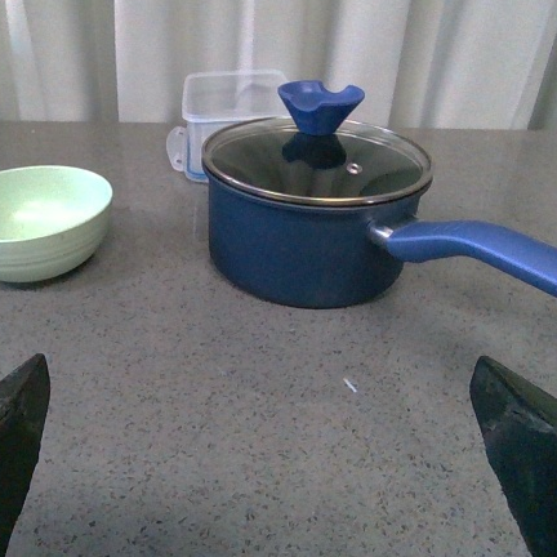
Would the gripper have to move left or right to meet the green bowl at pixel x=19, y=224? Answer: Left
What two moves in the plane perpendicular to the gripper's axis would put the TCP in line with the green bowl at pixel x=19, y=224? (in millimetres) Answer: 172 mm left and 132 mm down
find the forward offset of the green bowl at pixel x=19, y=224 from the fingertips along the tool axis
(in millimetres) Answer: 322 mm
